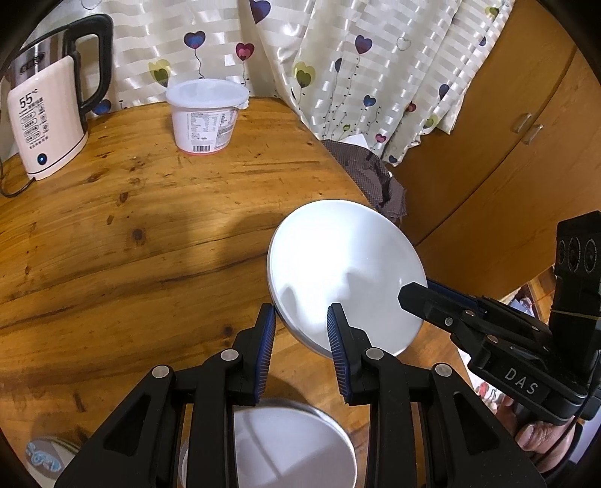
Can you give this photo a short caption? Grippers handling a white dish over a wooden table
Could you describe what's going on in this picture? Two black gripper devices are working over a wooden table, with a round white dish tilted up between them and another round white dish below. An electric kettle and a lidded tub stand at the back of the table. Behind them hangs a pale curtain with heart-shaped balloons, next to wooden cabinet doors.
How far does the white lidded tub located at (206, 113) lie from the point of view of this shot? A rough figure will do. approximately 23 centimeters
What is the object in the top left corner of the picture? An electric kettle
